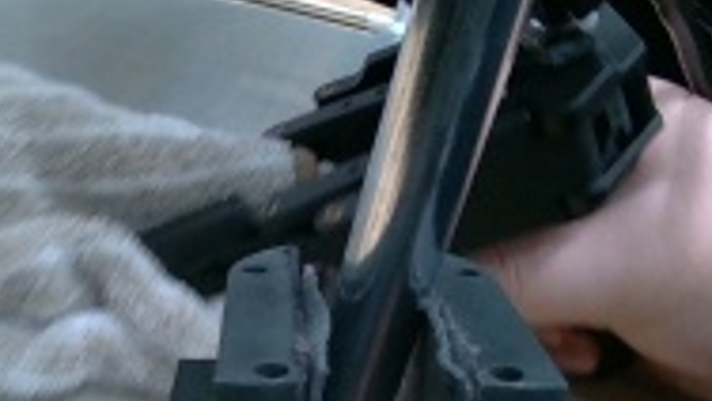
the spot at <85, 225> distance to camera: 21.4 centimeters
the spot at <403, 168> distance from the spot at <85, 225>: 15.2 centimeters
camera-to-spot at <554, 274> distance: 20.9 centimeters
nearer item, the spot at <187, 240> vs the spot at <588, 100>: the spot at <588, 100>
